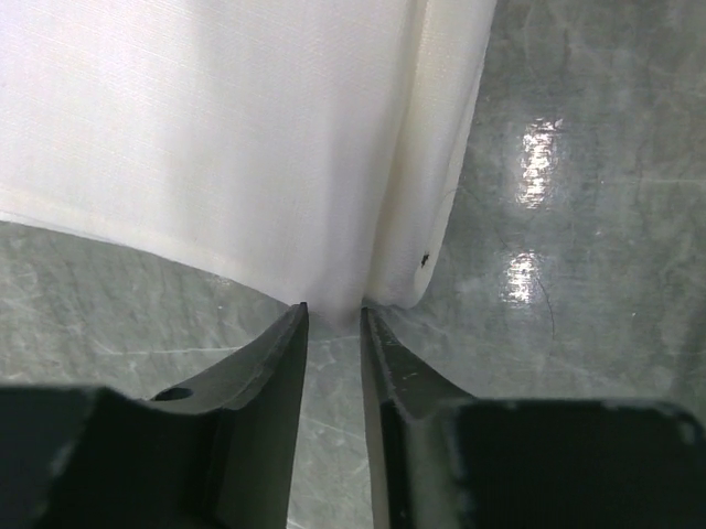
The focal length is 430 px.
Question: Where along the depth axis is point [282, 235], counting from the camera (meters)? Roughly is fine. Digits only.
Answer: 0.16

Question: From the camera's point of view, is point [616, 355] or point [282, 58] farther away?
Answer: point [616, 355]

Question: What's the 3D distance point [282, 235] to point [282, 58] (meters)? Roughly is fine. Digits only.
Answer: 0.06

